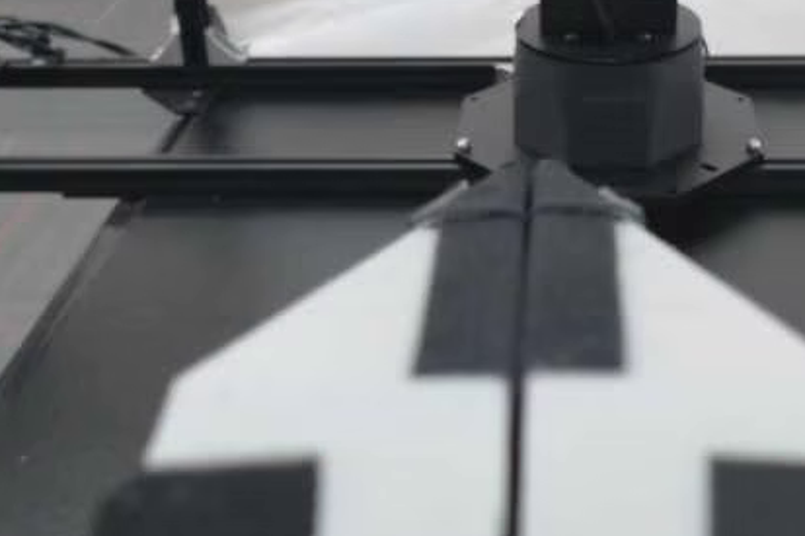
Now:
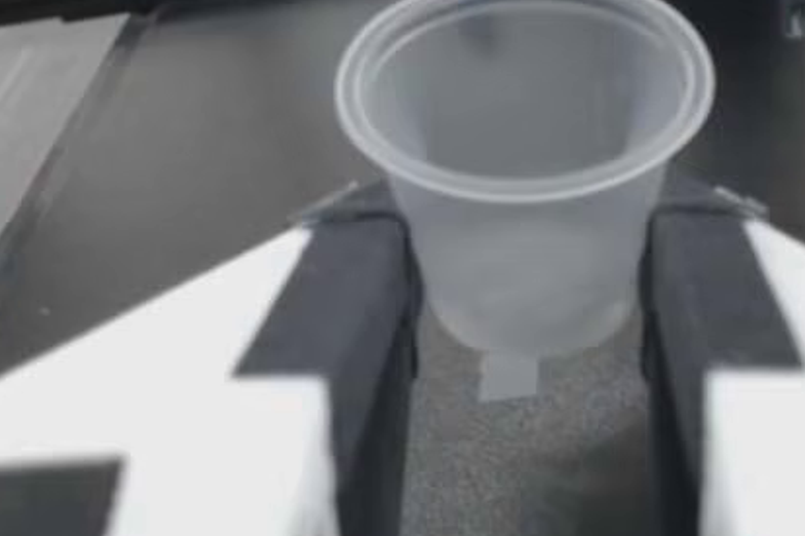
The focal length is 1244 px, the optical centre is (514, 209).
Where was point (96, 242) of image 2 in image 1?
[75, 408]
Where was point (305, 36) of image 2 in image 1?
[263, 250]
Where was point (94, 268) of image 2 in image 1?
[71, 430]
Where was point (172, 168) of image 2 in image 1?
[142, 352]
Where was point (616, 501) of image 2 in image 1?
out of view
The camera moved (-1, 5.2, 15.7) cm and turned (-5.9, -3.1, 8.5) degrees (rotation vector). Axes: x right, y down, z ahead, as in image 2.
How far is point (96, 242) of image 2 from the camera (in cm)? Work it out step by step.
Match in image 1: (75, 408)
Lens distortion: small
With the camera's turn undone = (75, 408) rotated by (5.9, 3.1, -8.5) degrees = (178, 332)
Parallax in y = 332 - 242 = 90 px
Pixels from centre = 332 - 209 = 123 px
Depth = (focal length × move down - pixels from centre × move ahead) / parallax = (1244 × 5.2 - 123 × 15.7) / 90 = (6468.8 - 1931.1) / 90 = 4537.7 / 90 = 50.4 cm
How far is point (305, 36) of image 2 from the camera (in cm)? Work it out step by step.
Match in image 1: (263, 250)
Lens distortion: small
With the camera's turn undone = (263, 250) rotated by (5.9, 3.1, -8.5) degrees = (331, 154)
Parallax in y = 154 - 36 = 118 px
Pixels from centre = 154 - 209 = -55 px
Depth = (focal length × move down - pixels from centre × move ahead) / parallax = (1244 × 5.2 - (-55) × 15.7) / 118 = (6468.8 - (-863.5)) / 118 = 7332.3 / 118 = 62.1 cm
